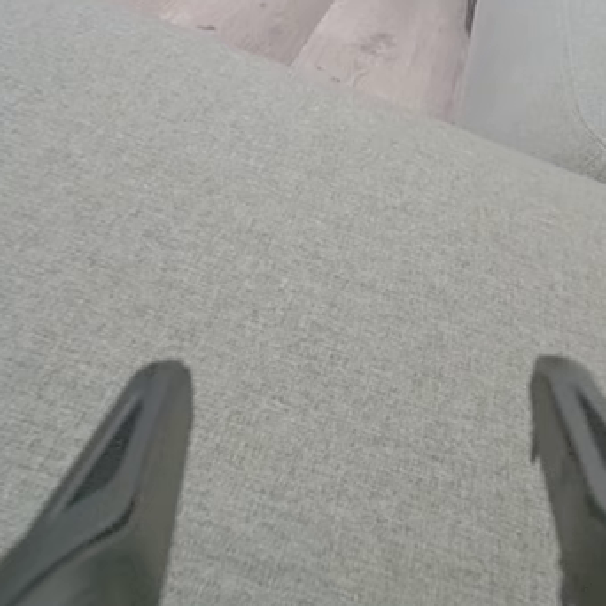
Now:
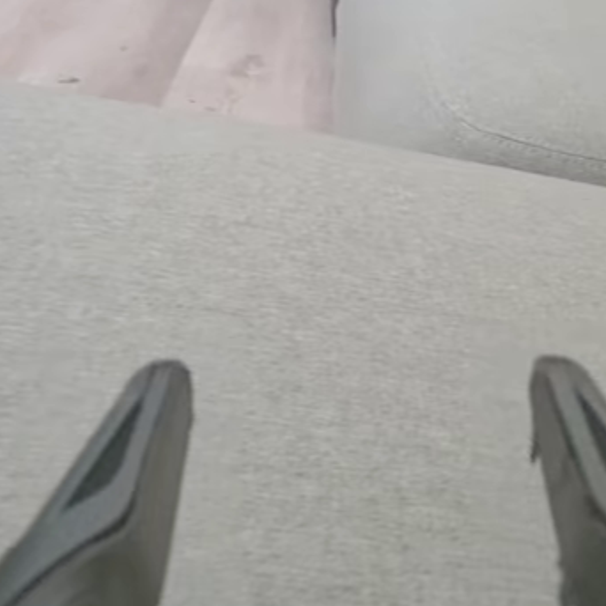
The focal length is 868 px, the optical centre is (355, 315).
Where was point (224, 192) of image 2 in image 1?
[382, 174]
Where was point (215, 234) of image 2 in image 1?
[373, 214]
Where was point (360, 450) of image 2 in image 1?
[491, 447]
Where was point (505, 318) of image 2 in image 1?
out of view
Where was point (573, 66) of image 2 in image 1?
out of view
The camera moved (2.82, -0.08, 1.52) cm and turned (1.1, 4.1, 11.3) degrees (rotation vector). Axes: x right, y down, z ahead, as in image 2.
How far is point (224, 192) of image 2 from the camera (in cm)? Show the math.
Same point in image 1: (382, 174)
Lens distortion: small
Corrected for the turn = (382, 174) rotated by (-1.1, -4.1, -11.3) degrees = (294, 194)
Shift in x = 294 - 224 = 70 px
Pixels from centre = 294 - 355 = -61 px
Depth = (focal length * move right - pixels from centre * move ahead) / shift = (868 * 2.82 - (-61) * 1.52) / 70 = (2447.76 - (-92.72)) / 70 = 2540.48 / 70 = 36.3 cm
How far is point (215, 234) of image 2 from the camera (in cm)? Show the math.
Same point in image 1: (373, 214)
Lens distortion: small
Corrected for the turn = (373, 214) rotated by (-1.1, -4.1, -11.3) degrees = (293, 235)
Shift in x = 293 - 215 = 78 px
Pixels from centre = 293 - 355 = -62 px
Depth = (focal length * move right - pixels from centre * move ahead) / shift = (868 * 2.82 - (-62) * 1.52) / 78 = (2447.76 - (-94.24)) / 78 = 2542 / 78 = 32.6 cm
